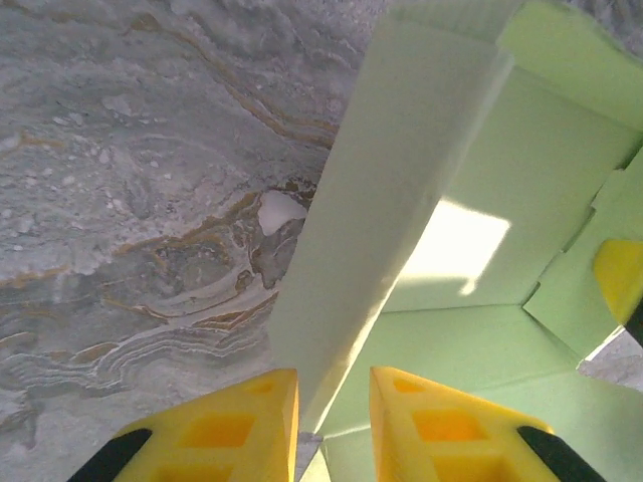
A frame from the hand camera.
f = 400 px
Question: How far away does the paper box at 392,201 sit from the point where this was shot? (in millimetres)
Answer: 85 mm

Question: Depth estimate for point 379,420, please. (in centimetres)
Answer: 7.4 cm

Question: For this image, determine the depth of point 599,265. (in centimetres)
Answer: 17.7 cm

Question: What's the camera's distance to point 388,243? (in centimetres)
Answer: 8.5 cm

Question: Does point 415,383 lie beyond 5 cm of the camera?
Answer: Yes

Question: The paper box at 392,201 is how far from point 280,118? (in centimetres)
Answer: 10.3 cm

